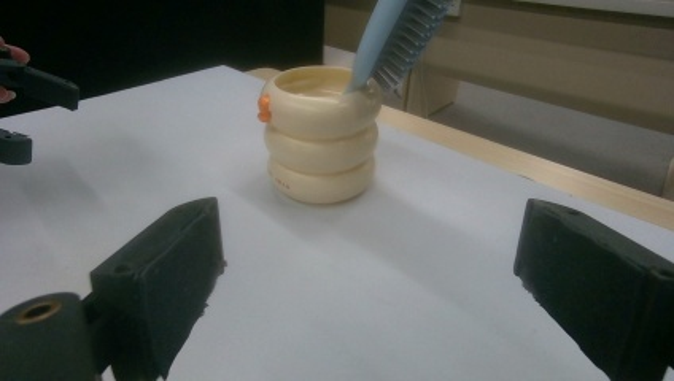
Looking at this photo, what's the depth of the surface at (383, 129)? (in inches) Number only. 17
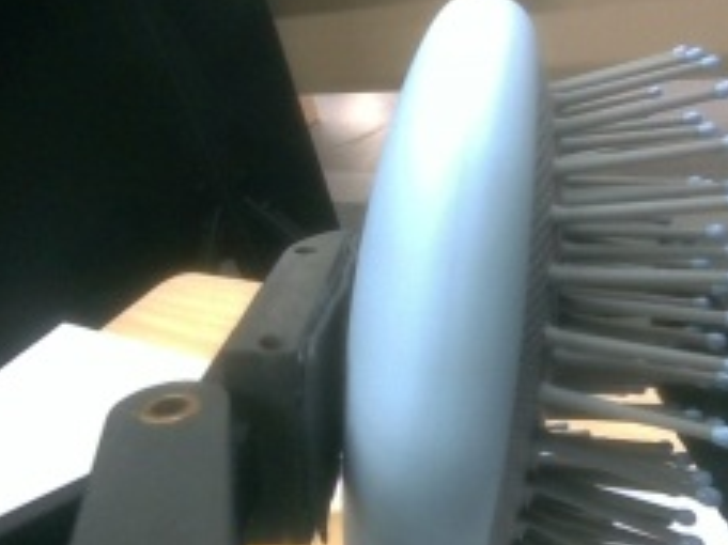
Looking at this photo, what's the depth of the surface at (84, 296)? (in inches) Number only. 54
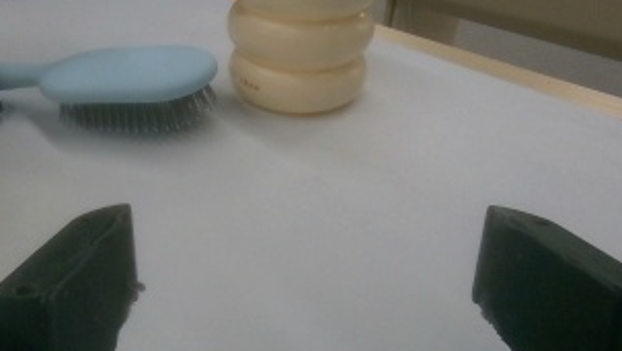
Looking at this photo, what's the depth of the surface at (592, 54)? (in inches) Number only. 60
